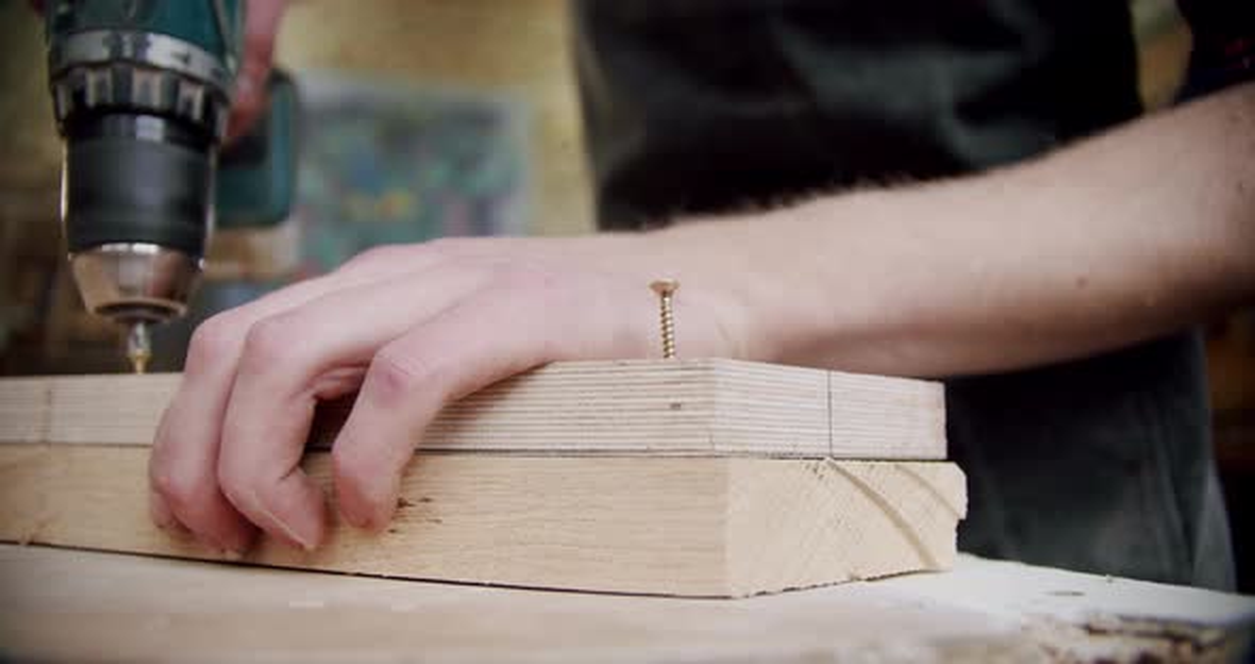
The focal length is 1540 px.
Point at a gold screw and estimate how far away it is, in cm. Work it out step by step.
Position in the image: (666, 316)
Edge pixels: (664, 279), (671, 358)
Size in pixels = √((671 - 664)² + (358 - 279)²) = 79 px
Physical size ≈ 2.1 cm
Depth = focal length × physical size / size in pixels = 1540 × 2.1 / 79 = 40.9 cm
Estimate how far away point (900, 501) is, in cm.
43.7
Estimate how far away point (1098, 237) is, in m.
0.48
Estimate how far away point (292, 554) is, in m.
0.44
